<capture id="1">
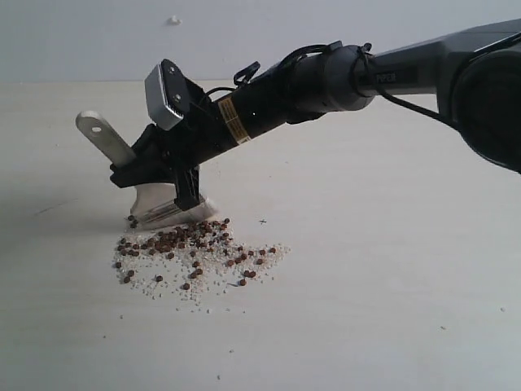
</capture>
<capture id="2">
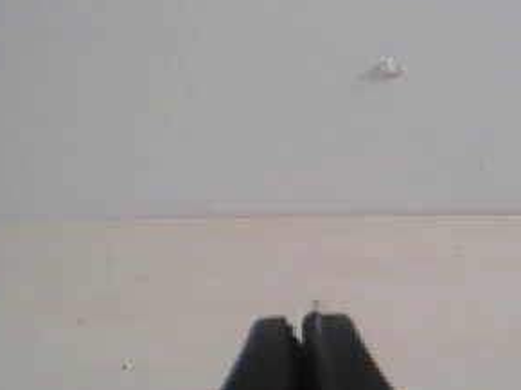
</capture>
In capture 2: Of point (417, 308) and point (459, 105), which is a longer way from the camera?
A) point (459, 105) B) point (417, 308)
A) point (459, 105)
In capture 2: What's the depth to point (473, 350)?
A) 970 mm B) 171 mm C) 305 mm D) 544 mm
D) 544 mm
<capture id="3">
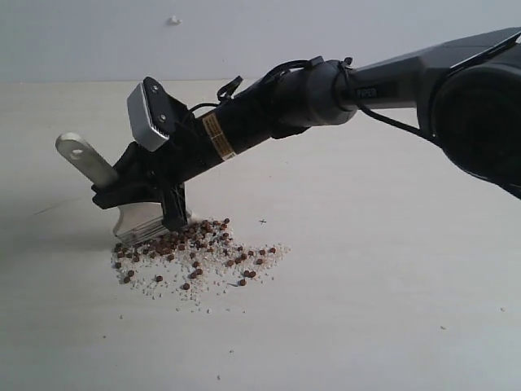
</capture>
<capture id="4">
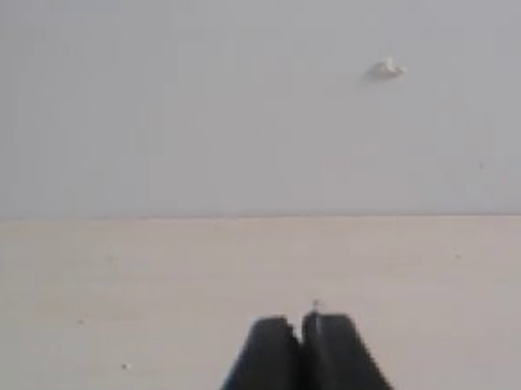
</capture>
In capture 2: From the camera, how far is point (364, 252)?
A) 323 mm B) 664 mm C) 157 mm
B) 664 mm
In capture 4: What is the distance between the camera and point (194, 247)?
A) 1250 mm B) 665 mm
B) 665 mm
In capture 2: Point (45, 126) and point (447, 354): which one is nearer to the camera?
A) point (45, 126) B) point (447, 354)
B) point (447, 354)
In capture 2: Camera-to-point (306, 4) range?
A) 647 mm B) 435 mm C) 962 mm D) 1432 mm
A) 647 mm
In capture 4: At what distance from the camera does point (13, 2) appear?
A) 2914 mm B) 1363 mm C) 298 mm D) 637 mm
D) 637 mm
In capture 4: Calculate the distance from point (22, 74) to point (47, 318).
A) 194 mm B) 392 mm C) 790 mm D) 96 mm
A) 194 mm
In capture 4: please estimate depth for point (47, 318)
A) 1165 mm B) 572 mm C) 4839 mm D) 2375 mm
B) 572 mm
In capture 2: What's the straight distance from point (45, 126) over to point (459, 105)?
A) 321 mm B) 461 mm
A) 321 mm
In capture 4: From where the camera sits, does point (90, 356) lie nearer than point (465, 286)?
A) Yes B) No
A) Yes
